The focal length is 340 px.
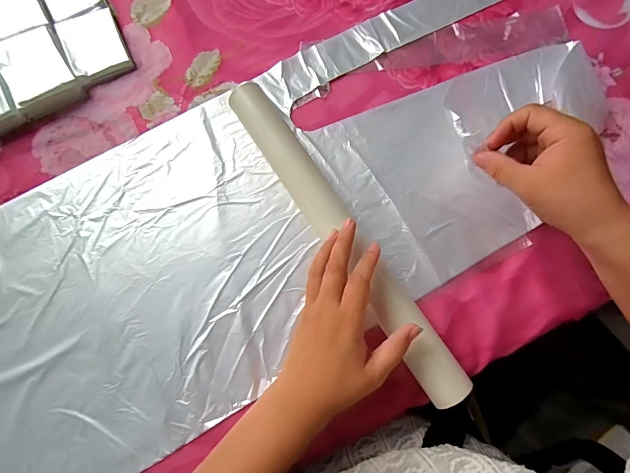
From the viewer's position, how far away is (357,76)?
38.0cm

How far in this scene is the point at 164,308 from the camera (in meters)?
0.34

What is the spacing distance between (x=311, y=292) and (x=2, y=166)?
368 mm

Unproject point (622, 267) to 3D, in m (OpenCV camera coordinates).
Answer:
(0.222, 0.022, 0.235)

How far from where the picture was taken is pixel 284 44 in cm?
39.2

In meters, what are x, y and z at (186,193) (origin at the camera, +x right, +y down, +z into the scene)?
(-0.137, -0.047, 0.367)

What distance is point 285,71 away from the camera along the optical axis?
1.252 ft

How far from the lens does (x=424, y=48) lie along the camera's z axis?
15.07 inches

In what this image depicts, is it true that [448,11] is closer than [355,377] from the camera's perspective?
No

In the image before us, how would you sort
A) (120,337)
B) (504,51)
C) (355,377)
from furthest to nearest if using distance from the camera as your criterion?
(504,51) → (120,337) → (355,377)

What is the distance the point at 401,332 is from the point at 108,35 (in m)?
0.45

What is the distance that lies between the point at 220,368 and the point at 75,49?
1.255 feet

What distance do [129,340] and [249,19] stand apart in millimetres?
382

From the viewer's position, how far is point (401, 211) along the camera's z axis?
350 millimetres

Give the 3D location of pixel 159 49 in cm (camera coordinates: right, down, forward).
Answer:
(-18.2, -22.0, 39.5)

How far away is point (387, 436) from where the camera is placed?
0.34 meters

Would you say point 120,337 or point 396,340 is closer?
point 396,340

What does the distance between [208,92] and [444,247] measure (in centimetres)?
31.4

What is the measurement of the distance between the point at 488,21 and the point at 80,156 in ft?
1.61

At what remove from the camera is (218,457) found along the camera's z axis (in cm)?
25.0

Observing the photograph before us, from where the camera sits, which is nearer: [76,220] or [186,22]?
[76,220]

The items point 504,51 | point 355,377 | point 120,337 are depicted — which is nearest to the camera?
point 355,377

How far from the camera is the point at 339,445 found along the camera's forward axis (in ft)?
1.10
